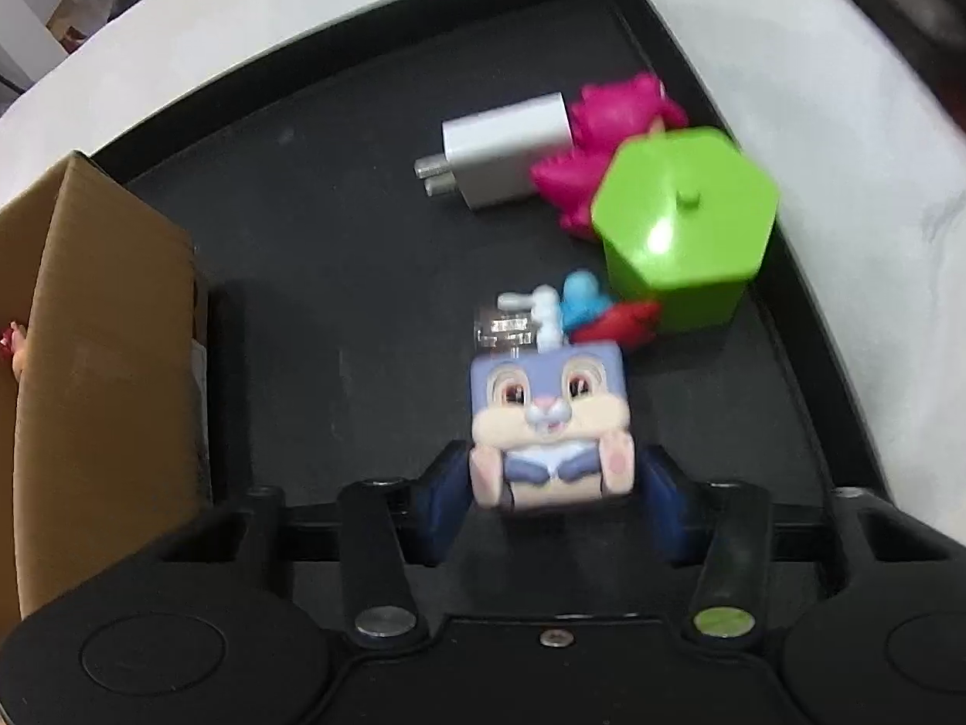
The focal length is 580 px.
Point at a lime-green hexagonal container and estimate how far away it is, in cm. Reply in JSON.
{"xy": [684, 217], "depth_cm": 16.1}
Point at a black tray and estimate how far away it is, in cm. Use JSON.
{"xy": [323, 271], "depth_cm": 22.8}
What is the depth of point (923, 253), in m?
0.18
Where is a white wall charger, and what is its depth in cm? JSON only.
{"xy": [501, 159], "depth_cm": 20.0}
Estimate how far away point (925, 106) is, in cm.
21.3
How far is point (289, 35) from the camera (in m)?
0.32
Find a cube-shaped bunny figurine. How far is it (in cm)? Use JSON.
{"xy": [549, 425], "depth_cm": 13.4}
